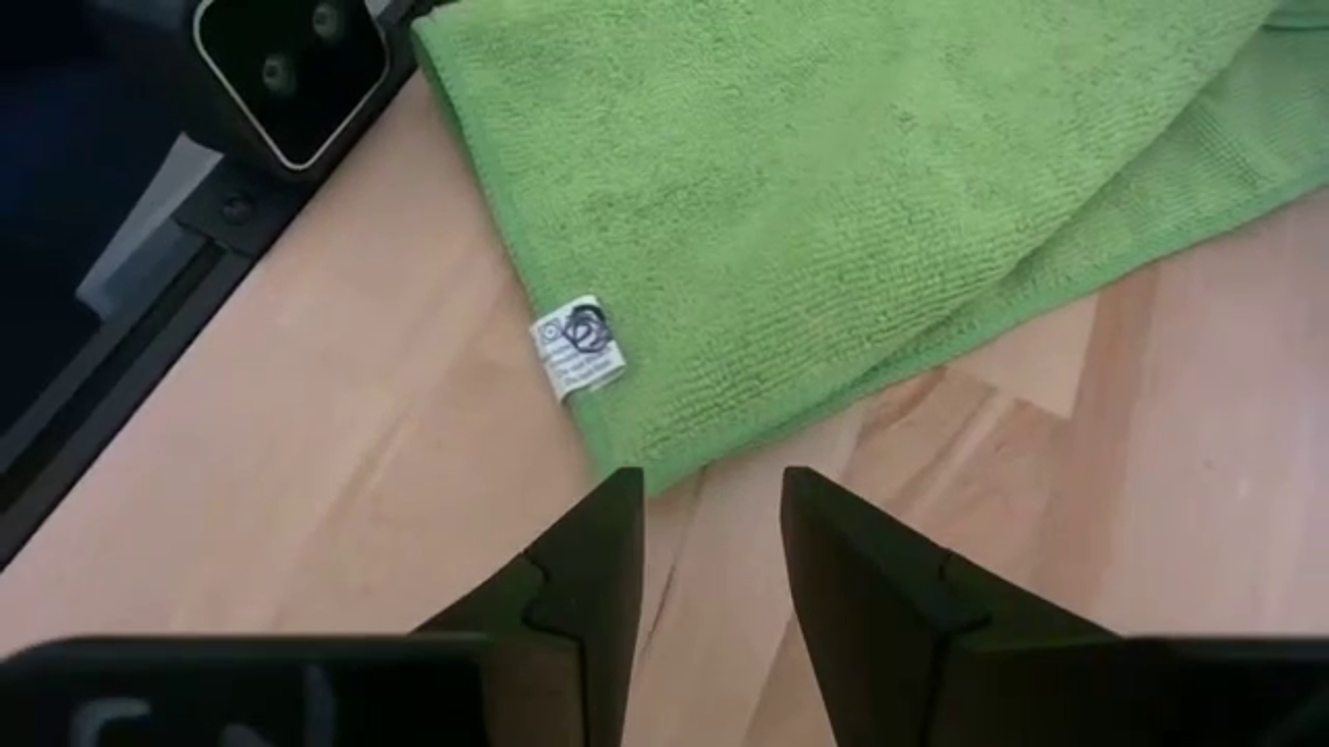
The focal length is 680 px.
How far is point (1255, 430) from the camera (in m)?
0.164
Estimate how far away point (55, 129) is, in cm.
16.9
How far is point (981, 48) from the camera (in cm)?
19.8
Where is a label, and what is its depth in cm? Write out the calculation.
Position in the image: (578, 347)
Endpoints: (561, 308), (595, 389)
Size in pixels = sqrt((595 - 561)**2 + (389 - 308)**2) = 88 px
Real size ~ 2.0 cm
Distance from the camera = focal length * real size / size in pixels = 680 * 2.0 / 88 = 15.5 cm
